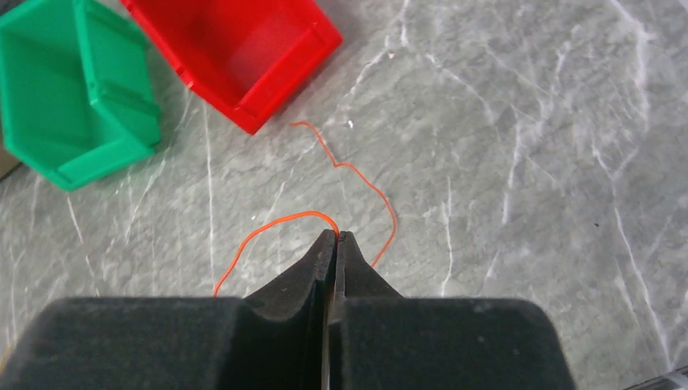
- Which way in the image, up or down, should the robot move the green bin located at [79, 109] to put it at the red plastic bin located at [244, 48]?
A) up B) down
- A
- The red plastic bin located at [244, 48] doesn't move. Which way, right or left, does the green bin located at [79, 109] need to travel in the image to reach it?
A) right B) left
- A
